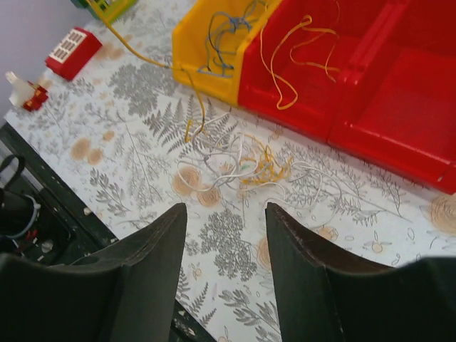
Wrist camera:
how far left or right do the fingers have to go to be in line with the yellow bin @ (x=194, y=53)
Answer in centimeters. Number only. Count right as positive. -4.9
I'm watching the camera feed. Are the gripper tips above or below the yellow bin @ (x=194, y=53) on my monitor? below
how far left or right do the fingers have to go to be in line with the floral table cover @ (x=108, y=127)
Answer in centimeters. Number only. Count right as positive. -19.6
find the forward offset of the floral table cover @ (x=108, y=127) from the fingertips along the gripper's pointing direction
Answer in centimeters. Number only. 26.9
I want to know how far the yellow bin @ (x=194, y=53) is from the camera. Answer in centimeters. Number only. 40.2
